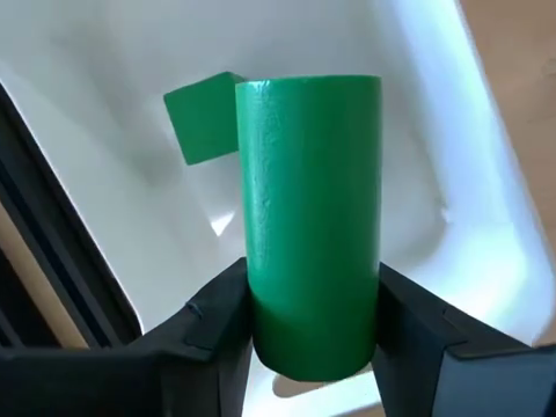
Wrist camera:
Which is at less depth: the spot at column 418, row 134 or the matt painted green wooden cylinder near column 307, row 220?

The matt painted green wooden cylinder near column 307, row 220

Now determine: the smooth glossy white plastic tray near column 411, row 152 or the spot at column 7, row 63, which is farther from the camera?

The smooth glossy white plastic tray near column 411, row 152

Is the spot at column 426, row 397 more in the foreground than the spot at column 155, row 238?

Yep

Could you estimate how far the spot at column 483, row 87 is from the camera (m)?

0.166 m

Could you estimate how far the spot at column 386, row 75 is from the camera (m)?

0.170 m

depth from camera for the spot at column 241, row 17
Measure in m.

0.169 m

